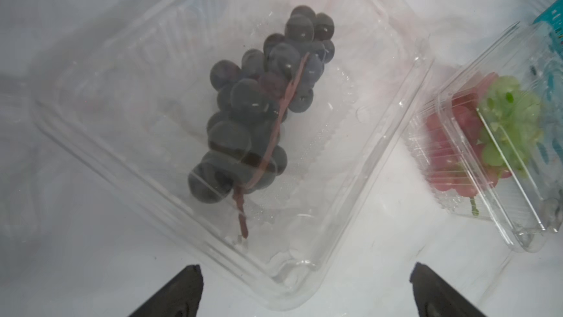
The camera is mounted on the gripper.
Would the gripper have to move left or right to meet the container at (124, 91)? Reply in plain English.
From the hand's current position, the container at (124, 91) is to the left.
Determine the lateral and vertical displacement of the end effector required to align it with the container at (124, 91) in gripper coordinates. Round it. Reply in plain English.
The in-plane displacement from the gripper axis to the container at (124, 91) amounts to 11 cm to the left and 6 cm up.
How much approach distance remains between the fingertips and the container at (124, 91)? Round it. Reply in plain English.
The container at (124, 91) lies ahead of the gripper tips, along the gripper axis, by 7 cm.
